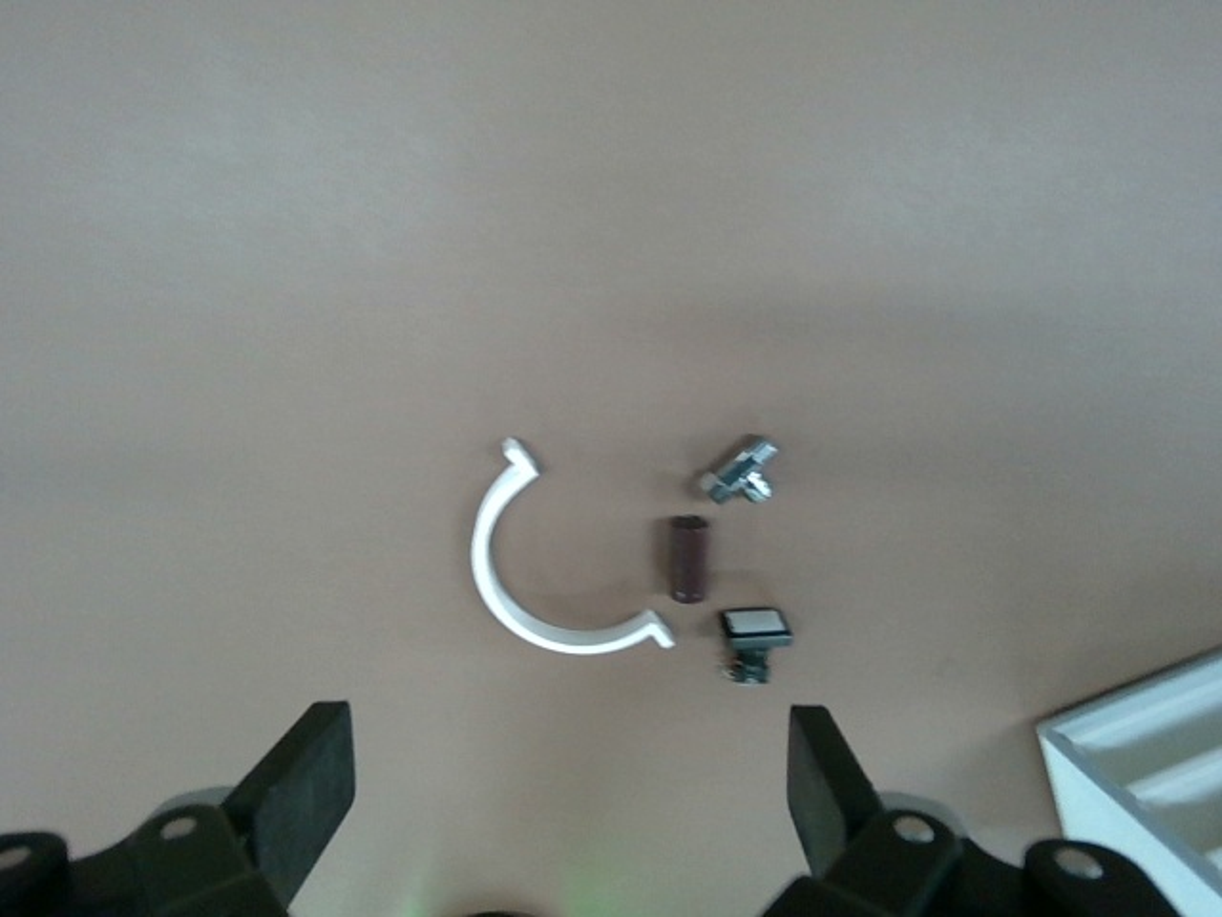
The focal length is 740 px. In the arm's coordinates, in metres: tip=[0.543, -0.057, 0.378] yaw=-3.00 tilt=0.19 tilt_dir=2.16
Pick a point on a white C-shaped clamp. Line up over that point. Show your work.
White C-shaped clamp: pixel (522, 618)
Going straight down, the gripper lands at: (558, 418)
Gap right in the picture ≈ -0.034 m
Gap up in the picture ≈ -0.153 m
Picture right, in the arm's axes = (cos(yaw), sin(yaw)) = (cos(-3.00), sin(-3.00)) = (-0.990, -0.141)
Picture up, in the arm's axes = (-sin(yaw), cos(yaw)) = (0.141, -0.990)
Move = gap right × picture right + gap up × picture up = -0.034 × (-0.990, -0.141) + (-0.153) × (0.141, -0.990) = (0.012, 0.156) m
Goal = tip + move = (0.543, -0.057) + (0.012, 0.156) = (0.555, 0.099) m
Distance to move = √(0.012² + 0.156²) = 0.156 m
Already lined up (within 0.02 m)? 0.156 ≥ 0.02, so no
